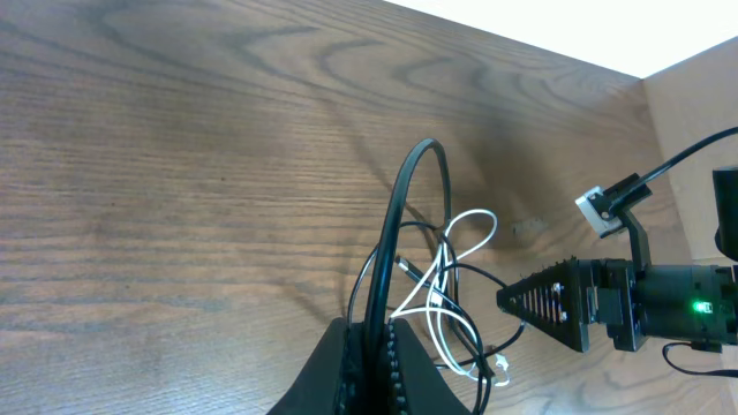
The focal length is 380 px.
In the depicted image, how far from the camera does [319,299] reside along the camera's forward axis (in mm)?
351

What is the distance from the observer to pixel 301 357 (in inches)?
13.03

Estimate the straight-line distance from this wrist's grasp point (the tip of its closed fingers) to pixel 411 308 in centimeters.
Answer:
31.5

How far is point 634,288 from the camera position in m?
0.281

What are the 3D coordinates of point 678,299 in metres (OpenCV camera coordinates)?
(0.220, 0.065, 0.265)

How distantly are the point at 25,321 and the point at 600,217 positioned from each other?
42.8 cm

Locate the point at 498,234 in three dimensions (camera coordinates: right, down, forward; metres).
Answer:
(0.167, 0.035, 0.493)

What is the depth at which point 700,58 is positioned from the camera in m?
0.756

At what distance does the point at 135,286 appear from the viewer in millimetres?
279

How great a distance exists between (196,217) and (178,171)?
0.137 ft

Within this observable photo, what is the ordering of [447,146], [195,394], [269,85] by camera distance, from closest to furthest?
1. [195,394]
2. [269,85]
3. [447,146]

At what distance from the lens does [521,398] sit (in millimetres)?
454

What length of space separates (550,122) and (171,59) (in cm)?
55.2

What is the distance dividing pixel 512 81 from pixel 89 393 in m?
0.621

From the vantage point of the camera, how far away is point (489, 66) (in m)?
0.562

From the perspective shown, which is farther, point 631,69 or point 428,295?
point 631,69

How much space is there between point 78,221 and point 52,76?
0.373ft

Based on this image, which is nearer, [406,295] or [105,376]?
[105,376]

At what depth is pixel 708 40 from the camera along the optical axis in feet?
2.355

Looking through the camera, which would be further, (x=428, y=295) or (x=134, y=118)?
(x=428, y=295)

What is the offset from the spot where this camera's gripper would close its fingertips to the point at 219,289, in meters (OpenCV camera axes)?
(-0.125, 0.034, 0.213)

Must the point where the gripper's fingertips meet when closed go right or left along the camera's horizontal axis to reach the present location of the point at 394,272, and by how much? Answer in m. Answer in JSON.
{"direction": "right", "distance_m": 0.026}

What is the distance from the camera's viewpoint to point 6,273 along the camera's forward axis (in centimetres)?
24.5

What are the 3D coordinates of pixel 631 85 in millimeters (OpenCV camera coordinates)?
(568, -267, 811)

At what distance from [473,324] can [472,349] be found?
29 mm

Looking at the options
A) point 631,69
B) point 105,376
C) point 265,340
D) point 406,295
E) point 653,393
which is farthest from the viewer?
point 631,69

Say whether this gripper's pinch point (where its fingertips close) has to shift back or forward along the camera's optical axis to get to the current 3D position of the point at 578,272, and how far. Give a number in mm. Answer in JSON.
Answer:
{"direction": "forward", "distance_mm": 176}
